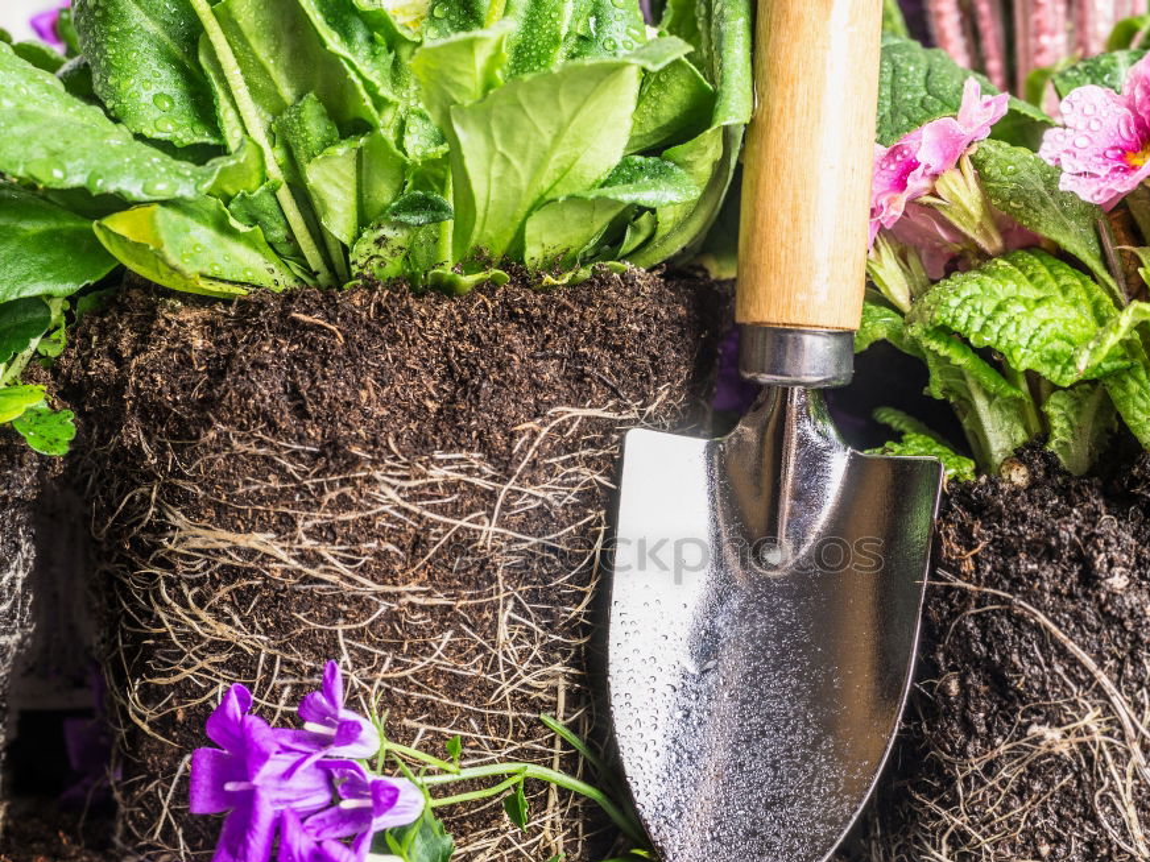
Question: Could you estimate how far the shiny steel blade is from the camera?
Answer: 42.8cm.

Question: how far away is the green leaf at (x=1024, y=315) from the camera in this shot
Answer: 40.5cm.

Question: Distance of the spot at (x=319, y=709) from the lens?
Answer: 39.5cm.

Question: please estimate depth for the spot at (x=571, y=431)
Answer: 41.7cm.

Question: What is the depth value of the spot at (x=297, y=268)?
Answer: 41.9cm.

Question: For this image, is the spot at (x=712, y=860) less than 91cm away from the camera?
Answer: Yes.

